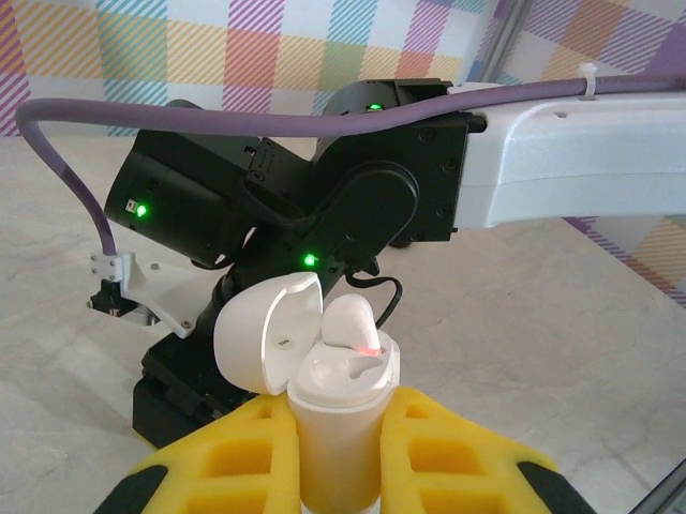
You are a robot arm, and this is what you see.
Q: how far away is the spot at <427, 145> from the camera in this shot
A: Close to 16.9 centimeters.
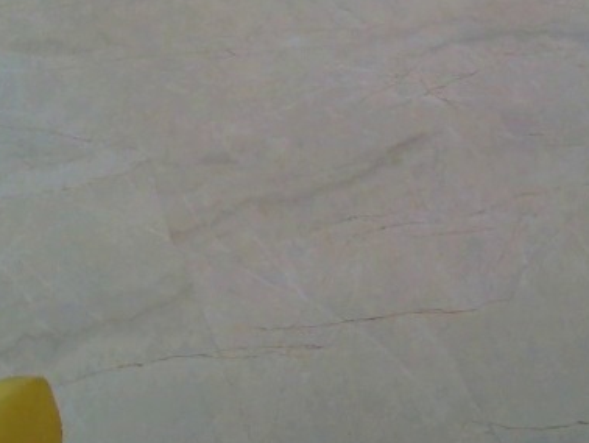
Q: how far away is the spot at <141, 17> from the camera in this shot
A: Close to 28.7 centimeters.
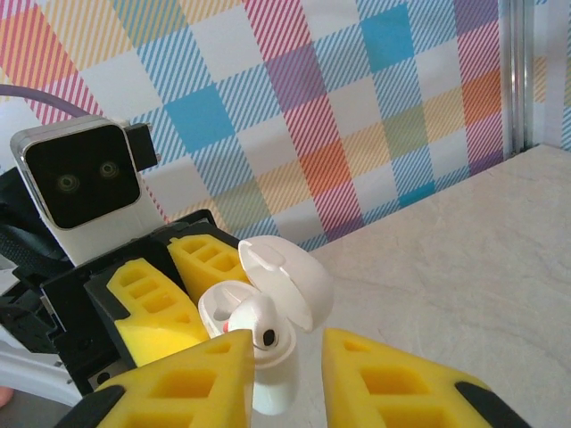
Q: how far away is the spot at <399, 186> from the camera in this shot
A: Close to 73.3 centimeters.
